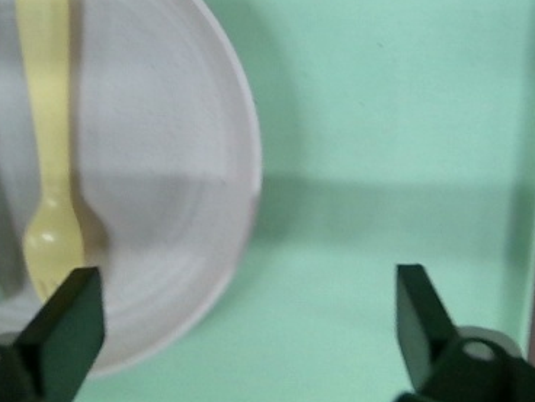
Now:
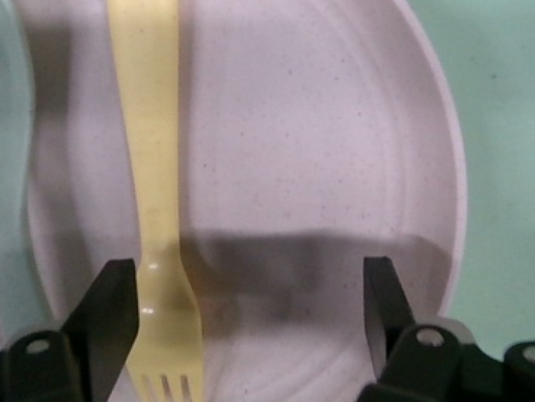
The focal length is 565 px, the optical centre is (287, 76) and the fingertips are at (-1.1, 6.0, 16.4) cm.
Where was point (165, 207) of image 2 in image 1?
[58, 161]
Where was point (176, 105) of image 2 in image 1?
[66, 88]
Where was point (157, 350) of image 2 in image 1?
[53, 265]
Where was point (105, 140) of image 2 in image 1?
[15, 109]
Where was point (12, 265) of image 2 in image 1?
out of view
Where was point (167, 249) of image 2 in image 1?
[61, 191]
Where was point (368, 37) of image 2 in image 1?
[205, 45]
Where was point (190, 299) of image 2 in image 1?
[76, 228]
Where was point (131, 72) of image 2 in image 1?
[32, 62]
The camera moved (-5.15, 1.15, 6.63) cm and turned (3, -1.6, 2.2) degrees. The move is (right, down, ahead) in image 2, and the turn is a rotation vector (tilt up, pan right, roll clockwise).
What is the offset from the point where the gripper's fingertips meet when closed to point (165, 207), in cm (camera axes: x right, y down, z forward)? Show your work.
Match in image 1: (58, 161)
Lens distortion: small
With the camera's turn undone = (58, 161) rotated by (-3, 1.6, -2.2) degrees = (78, 199)
Parallax in x = 78 - 165 = -87 px
Pixels from centre = 78 - 287 = -209 px
Depth = (focal length × move right - pixels from centre × move ahead) / parallax = (565 × (-5.15) - (-209) × 6.63) / (-87) = (-2909.75 - (-1385.67)) / (-87) = -1524.08 / (-87) = 17.5 cm
Right of the camera = (x - centre x) × depth / focal length = (165 - 287) × 17.5 / 565 = -3.8 cm
Down from the camera = (y - centre y) × depth / focal length = (207 - 76) × 17.5 / 565 = 4.1 cm
Offset = (right, down, depth) - fingertips = (-3.8, 4.1, 17.5) - (-1.1, 6.0, 16.4) = (-2.7, -1.9, 1.1) cm
Between the fingers? maybe
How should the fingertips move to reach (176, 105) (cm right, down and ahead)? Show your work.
Match in image 1: (66, 88)
Lens distortion: small
With the camera's turn undone = (66, 88) rotated by (-3, 1.6, -2.2) degrees = (85, 125)
Parallax in x = 85 - 176 = -91 px
Pixels from centre = 85 - 287 = -202 px
Depth = (focal length × move right - pixels from centre × move ahead) / parallax = (565 × (-5.15) - (-202) × 6.63) / (-91) = (-2909.75 - (-1339.26)) / (-91) = -1570.49 / (-91) = 17.3 cm
Right of the camera = (x - centre x) × depth / focal length = (176 - 287) × 17.3 / 565 = -3.4 cm
Down from the camera = (y - centre y) × depth / focal length = (105 - 76) × 17.3 / 565 = 0.9 cm
Offset = (right, down, depth) - fingertips = (-3.4, 0.9, 17.3) - (-1.1, 6.0, 16.4) = (-2.3, -5.1, 0.9) cm
Between the fingers? no
